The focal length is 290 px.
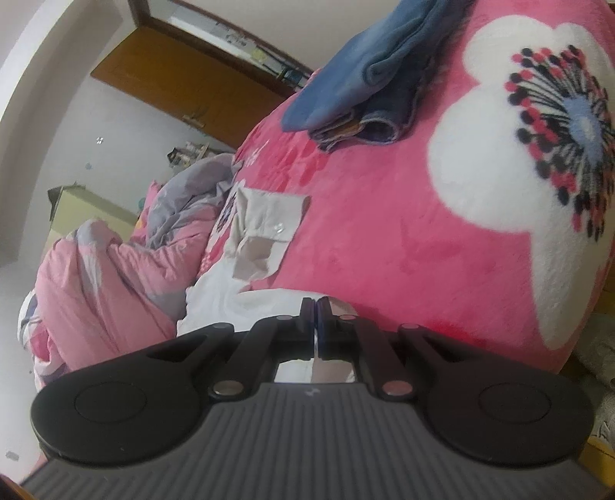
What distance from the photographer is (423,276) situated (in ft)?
0.487

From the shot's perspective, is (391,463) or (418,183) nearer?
(391,463)

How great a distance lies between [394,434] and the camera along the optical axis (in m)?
0.043

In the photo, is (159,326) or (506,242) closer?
(506,242)

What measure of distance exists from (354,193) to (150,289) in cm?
67.5

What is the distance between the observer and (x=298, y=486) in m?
0.032

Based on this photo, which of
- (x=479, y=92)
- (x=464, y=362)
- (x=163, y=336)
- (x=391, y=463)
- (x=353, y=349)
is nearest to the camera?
(x=391, y=463)

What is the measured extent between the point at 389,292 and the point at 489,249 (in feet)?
0.214

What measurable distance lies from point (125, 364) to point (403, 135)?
0.754 feet

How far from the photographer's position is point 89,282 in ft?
1.922

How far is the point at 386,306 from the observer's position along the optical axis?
0.531ft

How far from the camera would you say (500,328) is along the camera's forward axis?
0.101m

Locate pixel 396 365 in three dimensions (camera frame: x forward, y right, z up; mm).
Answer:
(66, 21, -30)

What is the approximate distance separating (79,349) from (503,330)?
0.843 meters

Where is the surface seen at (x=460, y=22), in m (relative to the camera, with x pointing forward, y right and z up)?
(0.200, 0.151, 0.230)

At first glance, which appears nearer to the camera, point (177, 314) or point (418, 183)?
point (418, 183)

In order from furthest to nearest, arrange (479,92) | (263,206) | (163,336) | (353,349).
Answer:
(163,336), (263,206), (479,92), (353,349)

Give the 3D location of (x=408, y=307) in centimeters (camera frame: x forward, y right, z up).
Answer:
(14.9, 5.2, -3.4)

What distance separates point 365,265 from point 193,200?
32.66 inches

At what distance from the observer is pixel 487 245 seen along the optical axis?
121mm

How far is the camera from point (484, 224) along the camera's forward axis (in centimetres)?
12.7

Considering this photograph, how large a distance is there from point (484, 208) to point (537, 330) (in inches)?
2.72

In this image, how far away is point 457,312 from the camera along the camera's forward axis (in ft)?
0.403
